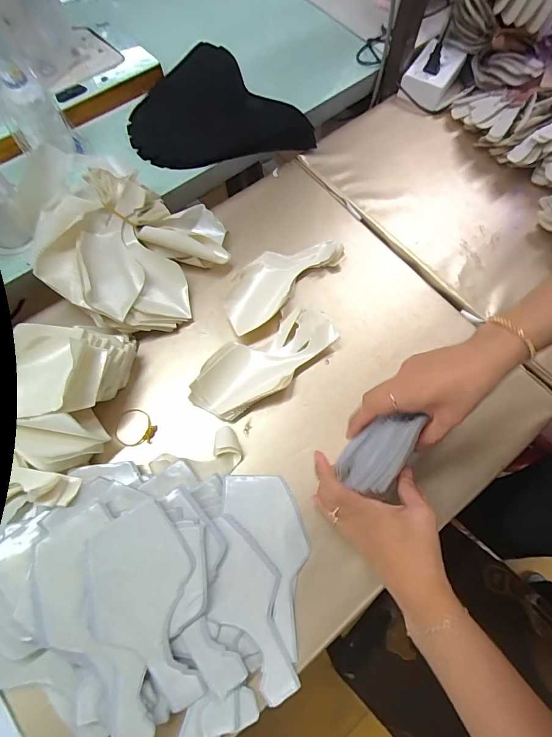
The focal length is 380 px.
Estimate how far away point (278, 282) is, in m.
0.501
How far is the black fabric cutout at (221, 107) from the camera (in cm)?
60.0
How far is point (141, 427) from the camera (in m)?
0.455
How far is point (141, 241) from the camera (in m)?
0.453
